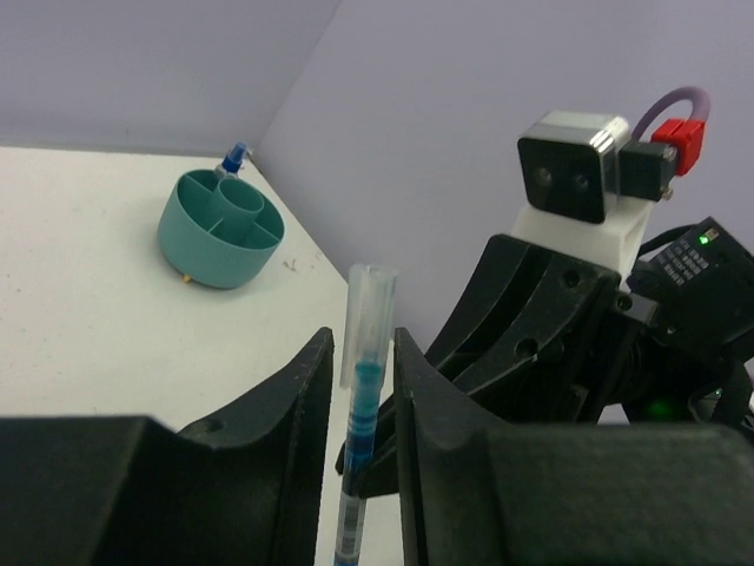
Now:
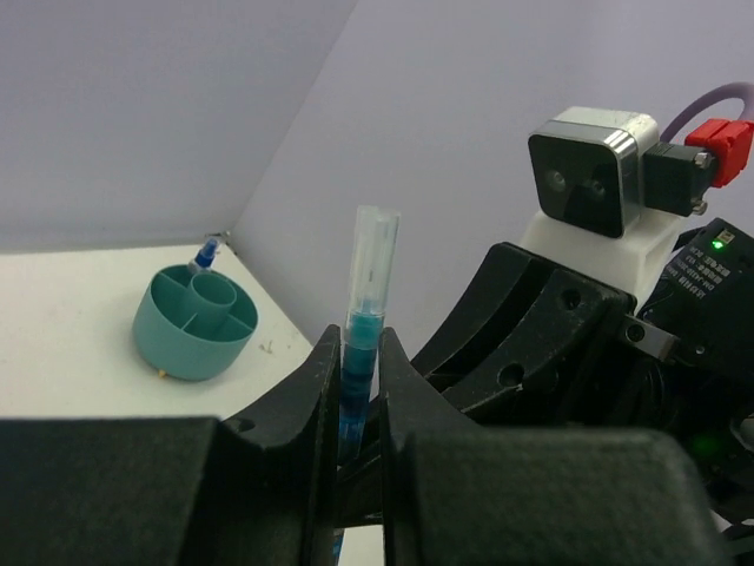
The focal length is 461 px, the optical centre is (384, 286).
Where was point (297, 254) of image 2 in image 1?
[323, 173]
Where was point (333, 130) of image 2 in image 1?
[368, 39]
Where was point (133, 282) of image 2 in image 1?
[157, 187]
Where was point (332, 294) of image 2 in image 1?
[358, 216]
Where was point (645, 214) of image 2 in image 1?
moved
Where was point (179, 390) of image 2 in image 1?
[204, 297]
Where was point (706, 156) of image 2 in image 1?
moved
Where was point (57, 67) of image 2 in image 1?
out of view
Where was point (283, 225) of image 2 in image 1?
[310, 143]
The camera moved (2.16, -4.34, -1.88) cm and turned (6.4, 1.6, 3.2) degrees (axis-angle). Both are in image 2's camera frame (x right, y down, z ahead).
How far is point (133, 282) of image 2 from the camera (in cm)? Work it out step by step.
Match in image 1: (157, 187)
Lens distortion: small
With the camera's turn undone = (157, 187) rotated by (-6.4, -1.6, -3.2) degrees = (141, 252)
Parallax in y = 252 − 282 = -30 px
Pixels from centre = 252 − 286 = -34 px
Depth = (focal length × move down − pixels from centre × move ahead) / parallax = (461 × (-4.34) − (-34) × (-1.88)) / (-30) = (-2000.74 − 63.92) / (-30) = -2064.66 / (-30) = 68.8 cm
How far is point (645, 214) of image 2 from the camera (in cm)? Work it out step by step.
Match in image 1: it moved, so can't triangulate
Depth by eye ≈ 16.4 cm
